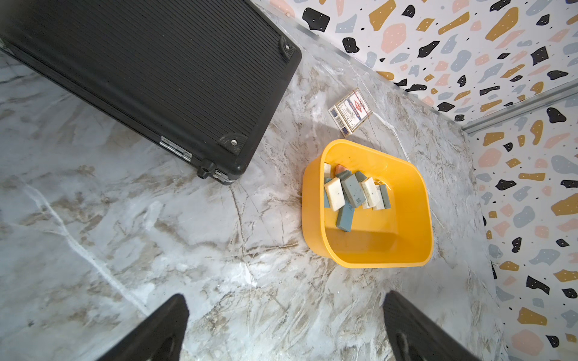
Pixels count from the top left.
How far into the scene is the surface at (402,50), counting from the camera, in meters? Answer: 0.460 m.
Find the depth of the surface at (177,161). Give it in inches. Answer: 9.4 in.
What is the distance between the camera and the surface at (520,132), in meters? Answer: 0.607 m.
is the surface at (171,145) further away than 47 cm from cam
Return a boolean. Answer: False
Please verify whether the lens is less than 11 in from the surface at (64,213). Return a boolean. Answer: True
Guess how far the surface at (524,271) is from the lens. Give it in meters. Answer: 0.563 m.
